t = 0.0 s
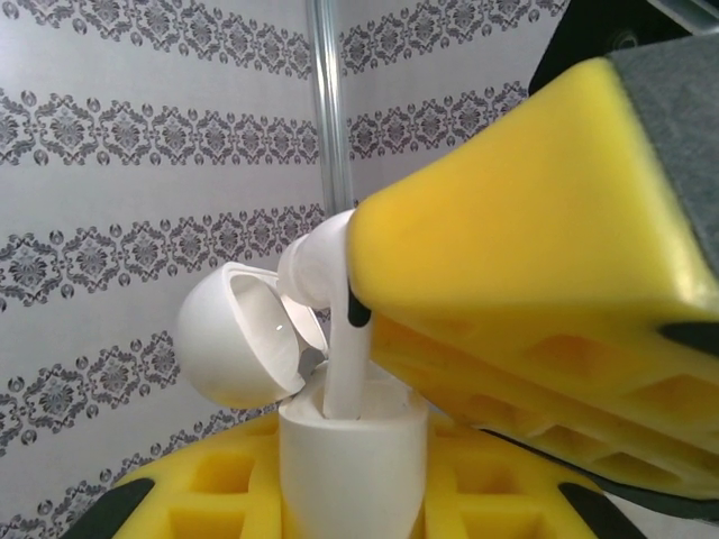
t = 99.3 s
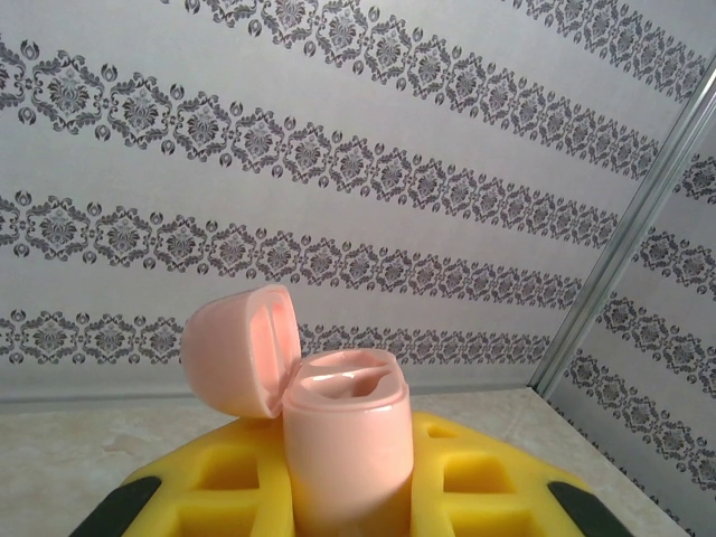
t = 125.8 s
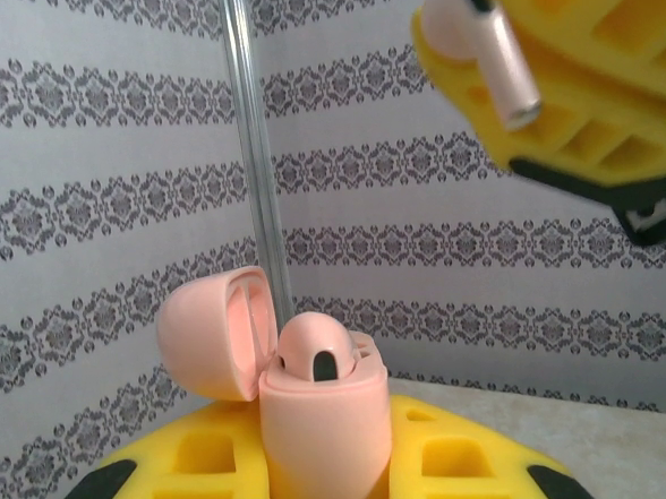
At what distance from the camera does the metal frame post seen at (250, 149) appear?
Around 79.3 cm.
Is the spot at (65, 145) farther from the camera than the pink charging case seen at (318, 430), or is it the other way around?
That would be the spot at (65, 145).
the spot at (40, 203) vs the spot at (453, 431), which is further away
Farther: the spot at (40, 203)
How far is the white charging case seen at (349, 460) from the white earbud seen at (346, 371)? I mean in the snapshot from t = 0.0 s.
Roughly 1.3 cm.
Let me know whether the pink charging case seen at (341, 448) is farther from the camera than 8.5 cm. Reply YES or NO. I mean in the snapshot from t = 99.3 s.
NO
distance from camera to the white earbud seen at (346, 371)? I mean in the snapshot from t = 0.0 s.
Roughly 6.8 cm from the viewpoint.
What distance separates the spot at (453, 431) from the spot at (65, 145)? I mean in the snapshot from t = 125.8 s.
approx 57.6 cm
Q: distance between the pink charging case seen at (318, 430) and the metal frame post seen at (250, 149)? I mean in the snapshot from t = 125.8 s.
77.4 cm or so.
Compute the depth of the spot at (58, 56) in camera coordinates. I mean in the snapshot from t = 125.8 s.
About 50.8 cm.
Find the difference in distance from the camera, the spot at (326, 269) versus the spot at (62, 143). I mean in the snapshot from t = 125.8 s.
Something like 30.0 cm.
